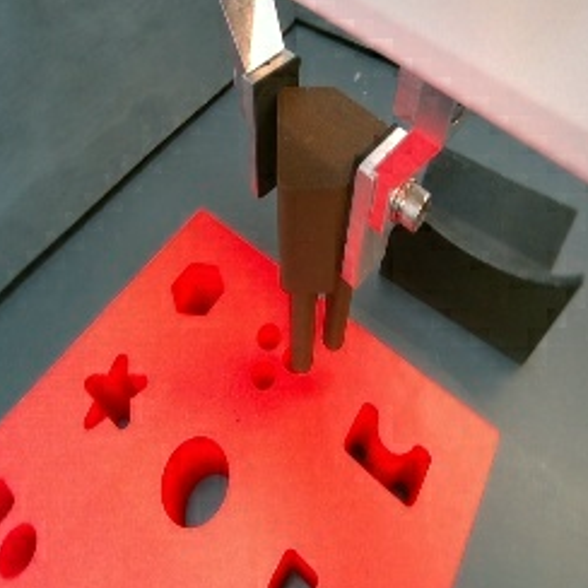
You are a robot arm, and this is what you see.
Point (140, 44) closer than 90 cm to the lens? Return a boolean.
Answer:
true
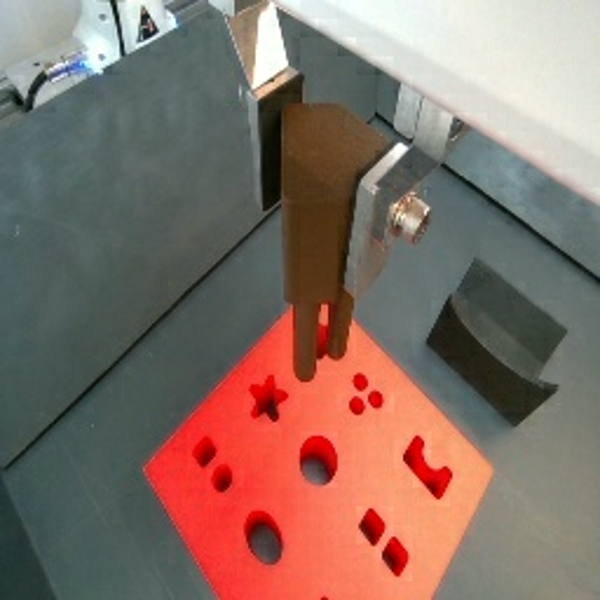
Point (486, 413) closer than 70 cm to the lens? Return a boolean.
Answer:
true
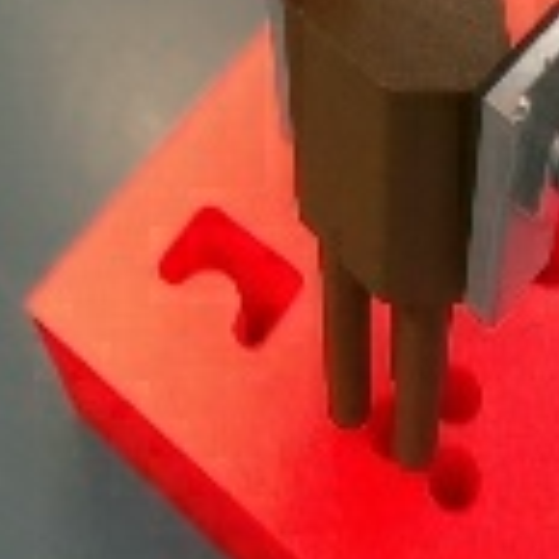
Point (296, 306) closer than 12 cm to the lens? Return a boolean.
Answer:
false
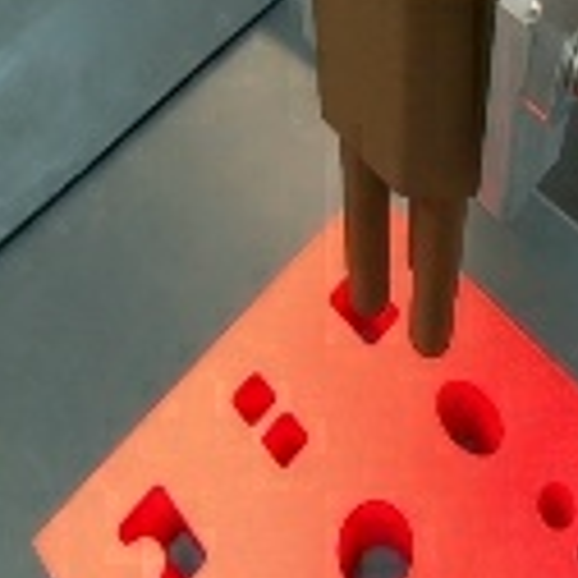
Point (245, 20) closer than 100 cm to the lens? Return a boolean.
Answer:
true
